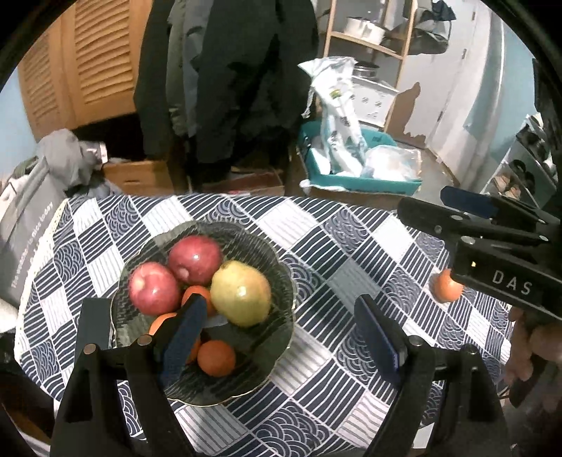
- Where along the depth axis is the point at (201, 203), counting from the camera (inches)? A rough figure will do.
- 14 in
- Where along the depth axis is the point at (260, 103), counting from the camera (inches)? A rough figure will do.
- 20 in
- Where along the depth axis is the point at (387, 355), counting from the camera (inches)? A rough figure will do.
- 3 in
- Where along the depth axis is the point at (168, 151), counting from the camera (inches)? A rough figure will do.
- 20 in
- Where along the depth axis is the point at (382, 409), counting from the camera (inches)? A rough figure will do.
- 8 in
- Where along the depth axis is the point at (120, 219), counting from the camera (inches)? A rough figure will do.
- 13 in
